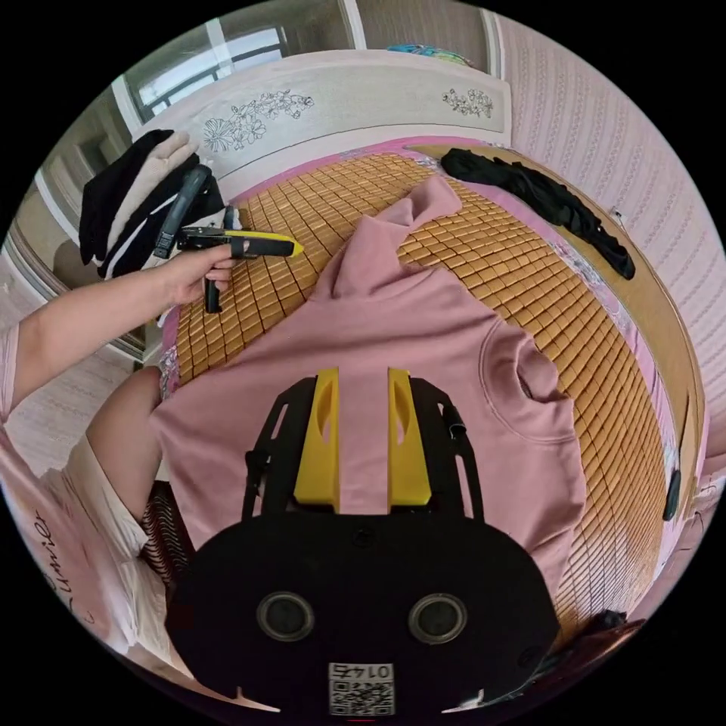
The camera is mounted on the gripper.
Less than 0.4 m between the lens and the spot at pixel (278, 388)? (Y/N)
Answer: Y
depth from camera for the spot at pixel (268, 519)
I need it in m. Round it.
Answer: 0.05 m
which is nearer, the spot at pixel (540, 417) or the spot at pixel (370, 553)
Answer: the spot at pixel (370, 553)
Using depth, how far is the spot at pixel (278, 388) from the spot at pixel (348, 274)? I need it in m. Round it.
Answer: 0.23 m
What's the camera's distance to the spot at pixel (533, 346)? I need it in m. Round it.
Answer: 0.29 m
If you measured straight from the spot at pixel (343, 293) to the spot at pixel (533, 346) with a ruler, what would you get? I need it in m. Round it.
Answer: 0.34 m
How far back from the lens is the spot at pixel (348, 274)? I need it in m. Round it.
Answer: 0.35 m
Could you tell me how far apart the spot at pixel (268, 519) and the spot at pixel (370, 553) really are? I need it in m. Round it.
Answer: 0.03 m
